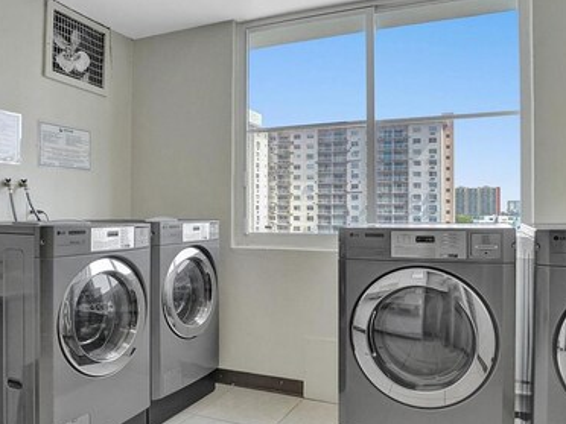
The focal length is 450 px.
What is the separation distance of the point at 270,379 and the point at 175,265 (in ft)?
3.50

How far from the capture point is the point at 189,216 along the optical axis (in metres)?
3.34

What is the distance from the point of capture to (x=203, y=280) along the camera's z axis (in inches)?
115

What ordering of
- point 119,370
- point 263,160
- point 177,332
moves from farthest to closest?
point 263,160
point 177,332
point 119,370

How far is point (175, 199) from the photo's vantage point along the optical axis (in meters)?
3.38

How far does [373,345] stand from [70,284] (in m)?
1.31

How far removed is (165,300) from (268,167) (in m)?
1.20

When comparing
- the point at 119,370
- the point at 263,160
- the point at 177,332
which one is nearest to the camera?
the point at 119,370

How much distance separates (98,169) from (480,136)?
259 cm

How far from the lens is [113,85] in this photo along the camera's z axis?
3376 mm

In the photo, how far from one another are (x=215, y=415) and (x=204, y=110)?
6.69 ft

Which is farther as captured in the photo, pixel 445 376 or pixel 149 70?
pixel 149 70

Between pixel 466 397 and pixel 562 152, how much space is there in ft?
4.89

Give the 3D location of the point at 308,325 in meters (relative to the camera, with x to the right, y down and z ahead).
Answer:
(0.16, 0.74, 2.97)

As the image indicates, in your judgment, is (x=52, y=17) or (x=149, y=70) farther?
(x=149, y=70)

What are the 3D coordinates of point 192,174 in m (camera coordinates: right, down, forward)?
(-0.67, -0.29, 3.33)

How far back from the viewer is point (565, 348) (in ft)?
5.26

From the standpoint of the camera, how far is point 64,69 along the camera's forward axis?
295 cm

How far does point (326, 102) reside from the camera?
10.0 feet

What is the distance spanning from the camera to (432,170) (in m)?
2.79

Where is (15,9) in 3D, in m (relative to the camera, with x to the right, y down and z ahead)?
(-1.59, -1.20, 2.63)

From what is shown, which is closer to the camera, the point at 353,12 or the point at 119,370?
the point at 119,370

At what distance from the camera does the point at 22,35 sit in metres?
2.67
